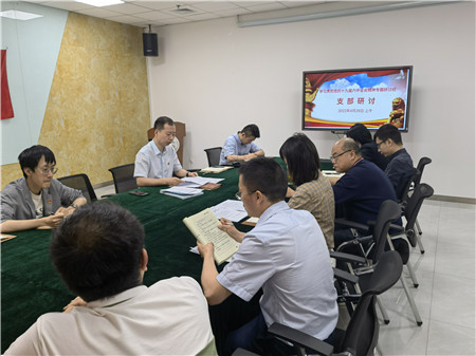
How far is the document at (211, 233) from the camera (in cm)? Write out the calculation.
Opposite edges: (192, 215), (229, 259)
Real size ~ 30.5 cm
Apparent size = sqrt((229 - 192)**2 + (259 - 215)**2) = 57 px
Focal length ~ 370 px
Depth = focal length * real size / apparent size = 370 * 30.5 / 57 = 198.0 cm
